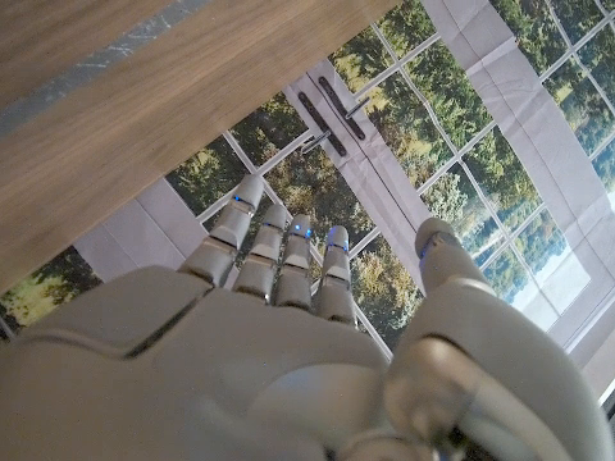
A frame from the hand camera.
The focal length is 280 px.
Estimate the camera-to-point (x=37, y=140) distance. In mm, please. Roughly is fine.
Approximately 240 mm.
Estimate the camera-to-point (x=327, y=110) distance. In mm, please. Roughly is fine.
Approximately 509 mm.
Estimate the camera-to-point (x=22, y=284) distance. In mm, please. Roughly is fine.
Approximately 434 mm.
